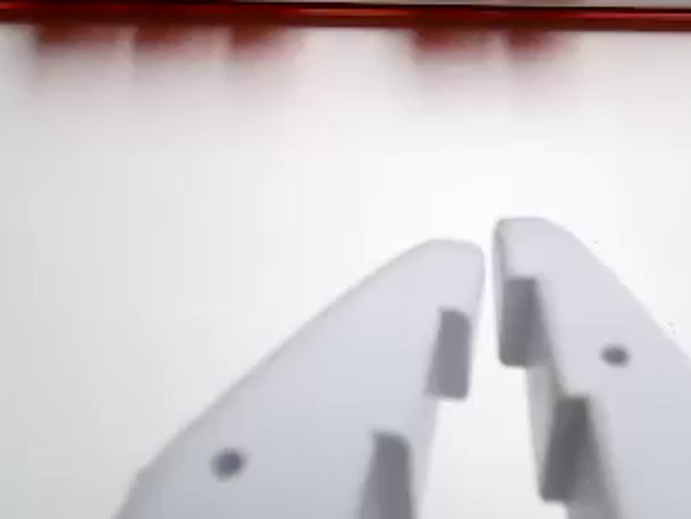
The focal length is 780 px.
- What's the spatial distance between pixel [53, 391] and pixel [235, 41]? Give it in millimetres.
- about 123 mm
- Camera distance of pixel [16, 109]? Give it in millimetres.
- about 256 mm
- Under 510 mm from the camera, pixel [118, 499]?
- yes
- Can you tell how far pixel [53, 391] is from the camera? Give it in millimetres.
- about 227 mm
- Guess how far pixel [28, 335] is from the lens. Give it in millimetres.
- about 232 mm
